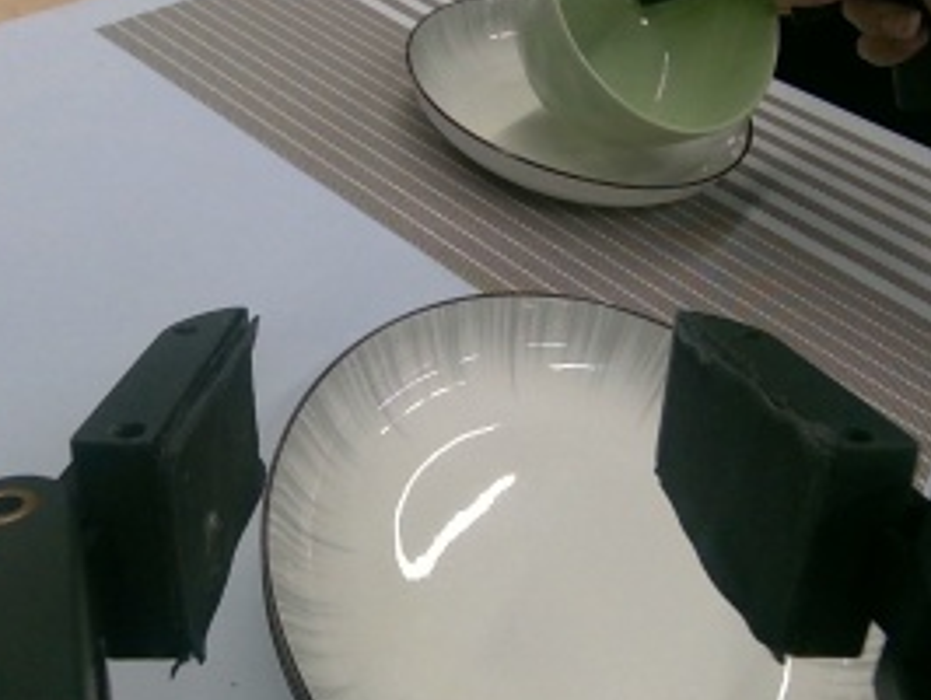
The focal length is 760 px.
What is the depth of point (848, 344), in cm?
33.4
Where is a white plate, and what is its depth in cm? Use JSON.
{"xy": [523, 656], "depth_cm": 21.3}
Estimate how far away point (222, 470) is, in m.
0.09
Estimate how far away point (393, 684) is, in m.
0.20
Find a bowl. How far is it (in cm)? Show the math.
Position in the image: (652, 71)
Endpoints: (519, 50), (775, 50)
Apparent size = 775 - 519 = 256 px
Real size ≈ 11.3 cm
Depth = focal length * real size / apparent size = 760 * 11.3 / 256 = 33.5 cm
